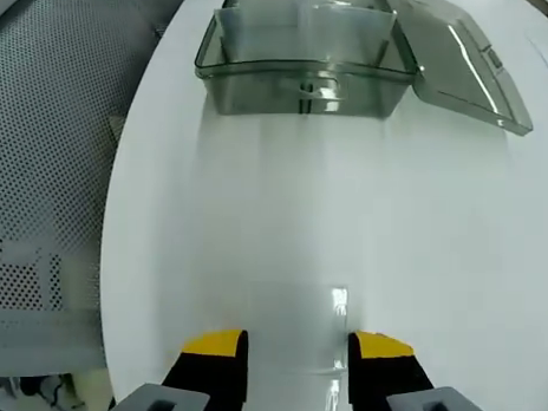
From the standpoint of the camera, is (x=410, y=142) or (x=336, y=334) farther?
(x=410, y=142)

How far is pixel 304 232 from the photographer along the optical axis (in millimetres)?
128

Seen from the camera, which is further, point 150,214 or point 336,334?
point 150,214

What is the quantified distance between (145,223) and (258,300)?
0.08 m

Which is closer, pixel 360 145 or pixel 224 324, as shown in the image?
pixel 224 324

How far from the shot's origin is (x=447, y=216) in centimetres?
12.4

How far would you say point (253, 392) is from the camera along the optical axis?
0.351 feet

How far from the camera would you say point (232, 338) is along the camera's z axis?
9.4cm

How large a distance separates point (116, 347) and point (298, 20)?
0.28 m

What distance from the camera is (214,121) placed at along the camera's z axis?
151 millimetres

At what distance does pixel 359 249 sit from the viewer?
0.405 ft

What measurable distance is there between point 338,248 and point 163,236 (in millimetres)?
98

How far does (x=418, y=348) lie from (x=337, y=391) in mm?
52

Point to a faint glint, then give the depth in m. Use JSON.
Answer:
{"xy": [336, 301], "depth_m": 0.117}

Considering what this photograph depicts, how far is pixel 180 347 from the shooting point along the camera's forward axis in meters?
0.12

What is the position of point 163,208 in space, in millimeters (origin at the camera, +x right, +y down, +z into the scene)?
(-66, 1, 138)

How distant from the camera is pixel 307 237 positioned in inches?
5.01

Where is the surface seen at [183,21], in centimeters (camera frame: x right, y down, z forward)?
(-9.6, -18.7, 19.2)
